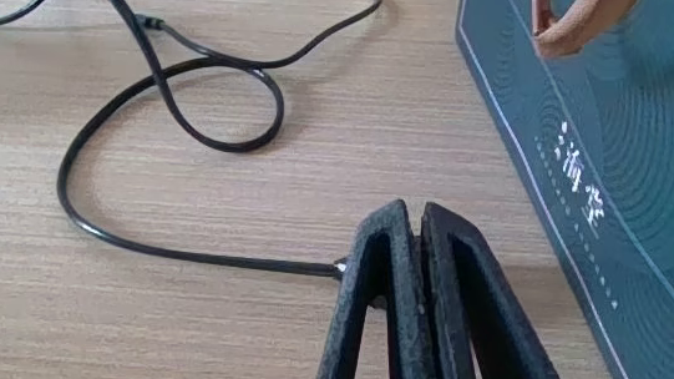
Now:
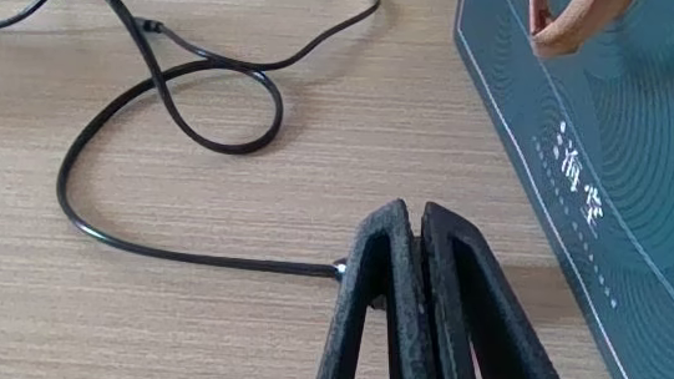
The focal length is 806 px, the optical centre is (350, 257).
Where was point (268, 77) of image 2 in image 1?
[269, 75]
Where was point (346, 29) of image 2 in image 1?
[348, 27]
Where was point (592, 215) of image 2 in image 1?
[593, 215]
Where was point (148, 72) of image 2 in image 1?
[149, 70]
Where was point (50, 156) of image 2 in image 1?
[50, 153]
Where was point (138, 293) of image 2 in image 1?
[139, 291]
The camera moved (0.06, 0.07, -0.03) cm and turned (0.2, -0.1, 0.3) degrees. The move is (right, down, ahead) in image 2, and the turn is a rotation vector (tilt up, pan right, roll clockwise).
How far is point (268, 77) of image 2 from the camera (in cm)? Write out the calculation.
In image 1: (269, 75)
Lens distortion: small
Corrected for the turn = (269, 75) rotated by (-0.2, 0.1, -0.3) degrees = (270, 78)
Disparity in x = 270 - 268 = 2 px, too small to triangulate
Estimated depth ≈ 39.0 cm
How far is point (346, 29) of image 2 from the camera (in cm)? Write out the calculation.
In image 1: (348, 27)
Lens distortion: small
Corrected for the turn = (348, 27) rotated by (-0.2, 0.1, -0.3) degrees = (348, 30)
Disparity in x = 348 - 346 = 2 px, too small to triangulate
Estimated depth ≈ 42.2 cm
